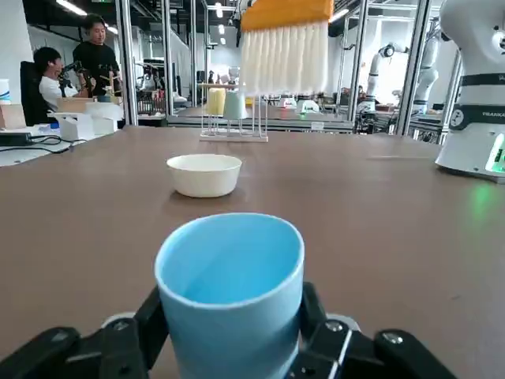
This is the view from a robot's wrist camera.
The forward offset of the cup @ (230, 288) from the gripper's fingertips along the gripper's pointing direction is 0.02 m.
